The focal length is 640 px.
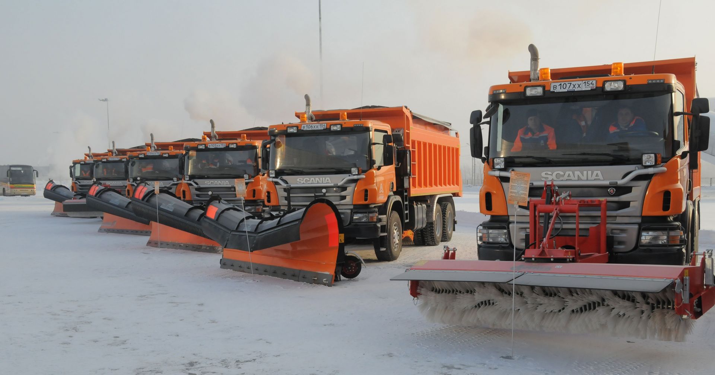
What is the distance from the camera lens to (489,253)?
7.08 meters

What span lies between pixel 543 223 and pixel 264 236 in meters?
4.49

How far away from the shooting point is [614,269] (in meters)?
5.15

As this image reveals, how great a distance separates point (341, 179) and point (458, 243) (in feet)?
16.3

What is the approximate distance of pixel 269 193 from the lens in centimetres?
1212

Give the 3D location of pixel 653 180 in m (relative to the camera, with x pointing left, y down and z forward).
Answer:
(-3.00, -0.07, 6.52)

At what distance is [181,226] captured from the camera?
12.7 metres

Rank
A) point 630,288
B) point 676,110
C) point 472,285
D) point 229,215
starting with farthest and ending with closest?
point 229,215 → point 676,110 → point 472,285 → point 630,288

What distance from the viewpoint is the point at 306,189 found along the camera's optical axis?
11.7 m

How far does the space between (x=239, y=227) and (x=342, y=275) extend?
1.86 metres

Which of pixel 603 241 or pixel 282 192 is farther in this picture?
pixel 282 192

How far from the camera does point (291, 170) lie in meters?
11.9

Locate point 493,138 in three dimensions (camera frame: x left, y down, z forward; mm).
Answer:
(-1542, -552, 7316)

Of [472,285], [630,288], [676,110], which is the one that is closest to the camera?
[630,288]

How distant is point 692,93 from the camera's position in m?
9.12

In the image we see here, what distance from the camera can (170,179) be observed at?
20828 mm

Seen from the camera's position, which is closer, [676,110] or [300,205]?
[676,110]

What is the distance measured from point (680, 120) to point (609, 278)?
2.81 metres

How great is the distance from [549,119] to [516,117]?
1.16ft

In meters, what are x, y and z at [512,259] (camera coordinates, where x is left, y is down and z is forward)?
(-1.70, 0.79, 7.04)

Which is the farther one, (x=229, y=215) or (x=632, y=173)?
(x=229, y=215)

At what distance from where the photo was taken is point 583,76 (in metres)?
8.43

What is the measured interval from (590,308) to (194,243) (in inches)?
395
